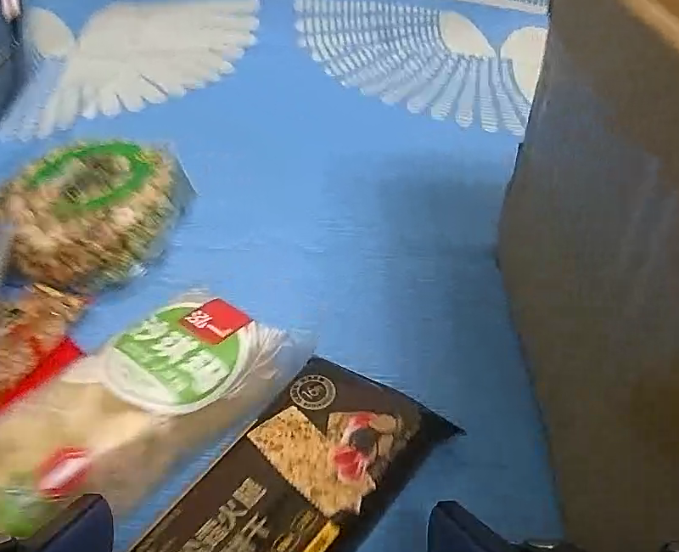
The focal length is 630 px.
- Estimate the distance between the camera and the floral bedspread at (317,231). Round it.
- Floral bedspread not found
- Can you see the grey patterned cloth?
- No
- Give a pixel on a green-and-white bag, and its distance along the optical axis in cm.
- (149,401), 17cm
